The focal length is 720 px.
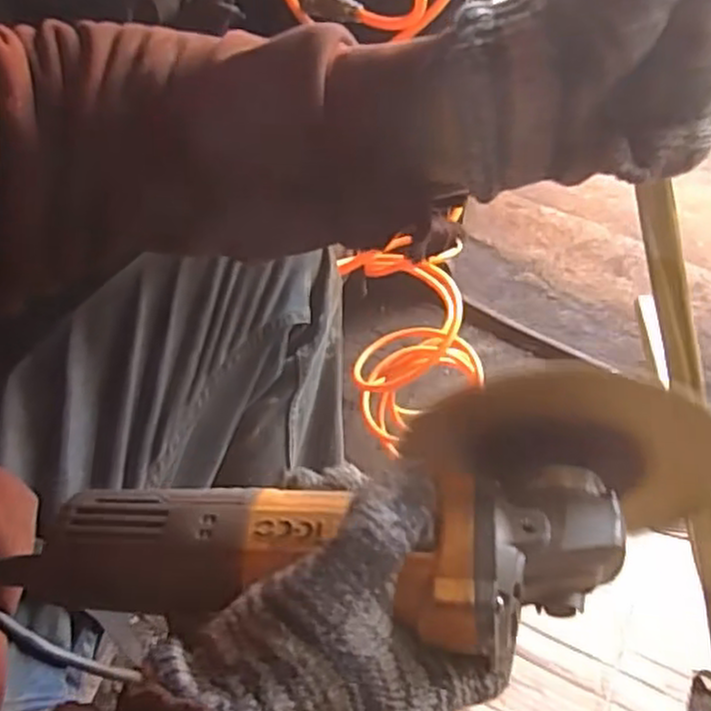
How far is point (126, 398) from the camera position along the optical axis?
49.8 centimetres

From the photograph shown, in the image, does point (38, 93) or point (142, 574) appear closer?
point (38, 93)

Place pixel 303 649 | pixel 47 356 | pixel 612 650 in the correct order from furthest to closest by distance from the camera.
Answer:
pixel 612 650 > pixel 47 356 > pixel 303 649

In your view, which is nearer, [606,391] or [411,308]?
[606,391]

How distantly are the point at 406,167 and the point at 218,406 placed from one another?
26.1 centimetres

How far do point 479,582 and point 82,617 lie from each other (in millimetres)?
263

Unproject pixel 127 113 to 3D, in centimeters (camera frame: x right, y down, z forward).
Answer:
(-10.1, -10.8, 31.2)

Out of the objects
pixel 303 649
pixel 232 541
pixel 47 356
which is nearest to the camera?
pixel 303 649

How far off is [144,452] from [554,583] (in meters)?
0.286

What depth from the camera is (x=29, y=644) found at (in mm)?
409

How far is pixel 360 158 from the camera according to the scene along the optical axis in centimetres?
30.4

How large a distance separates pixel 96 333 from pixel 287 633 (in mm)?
305

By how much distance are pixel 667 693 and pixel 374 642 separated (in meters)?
0.488

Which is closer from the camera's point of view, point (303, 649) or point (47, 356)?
point (303, 649)

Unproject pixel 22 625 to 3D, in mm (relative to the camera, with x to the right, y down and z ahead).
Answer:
(-185, 149, 413)

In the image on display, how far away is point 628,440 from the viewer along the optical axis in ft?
1.092

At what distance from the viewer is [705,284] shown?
43.27 inches

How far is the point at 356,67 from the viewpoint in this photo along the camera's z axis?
287mm

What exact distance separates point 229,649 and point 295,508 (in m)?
0.066

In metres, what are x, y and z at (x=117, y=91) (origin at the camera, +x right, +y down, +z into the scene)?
(-0.105, -0.117, 0.310)

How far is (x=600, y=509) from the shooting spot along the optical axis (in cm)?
31.5

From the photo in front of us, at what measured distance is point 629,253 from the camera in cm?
114.8

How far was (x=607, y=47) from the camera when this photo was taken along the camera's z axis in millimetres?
249
